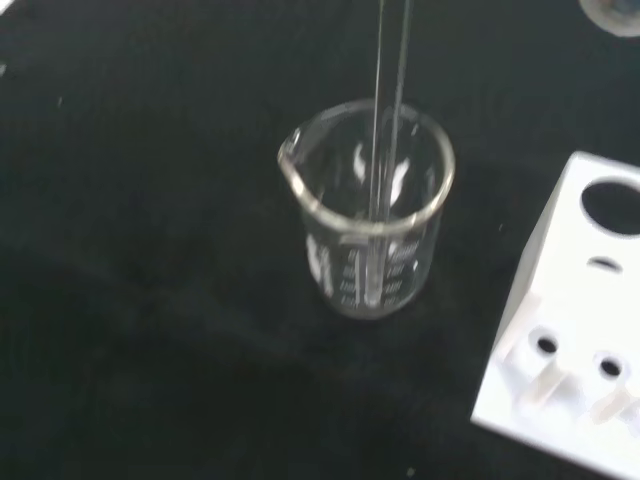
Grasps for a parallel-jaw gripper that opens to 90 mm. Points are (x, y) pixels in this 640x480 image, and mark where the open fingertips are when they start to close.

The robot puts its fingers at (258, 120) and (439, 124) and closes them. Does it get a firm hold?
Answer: No

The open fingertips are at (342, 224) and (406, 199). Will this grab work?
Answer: No

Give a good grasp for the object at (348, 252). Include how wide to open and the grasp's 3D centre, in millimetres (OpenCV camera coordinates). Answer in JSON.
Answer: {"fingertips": [[264, 197], [462, 203]], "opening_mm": 90, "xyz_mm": [18, -18, 278]}

